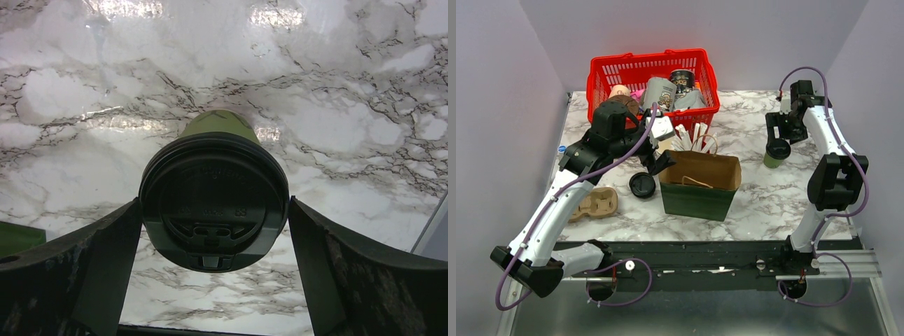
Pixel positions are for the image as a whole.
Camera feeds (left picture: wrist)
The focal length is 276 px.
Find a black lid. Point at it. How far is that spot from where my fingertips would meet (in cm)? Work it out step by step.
Where the fingertips would meet: at (214, 205), depth ~ 14.9 cm
Black lid: at (213, 199), depth ~ 15.1 cm
Ahead = object depth - fingertip depth = 15.1 - 14.9 = 0.2 cm
Right of the fingertips ~ -0.1 cm
Down from the fingertips ~ -0.3 cm
Total distance = sqrt(ahead**2 + right**2 + down**2) = sqrt(0.2**2 + (-0.1)**2 + (-0.3)**2) = 0.4 cm
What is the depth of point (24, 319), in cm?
6.4
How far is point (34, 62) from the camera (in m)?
0.228
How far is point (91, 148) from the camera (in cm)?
26.6
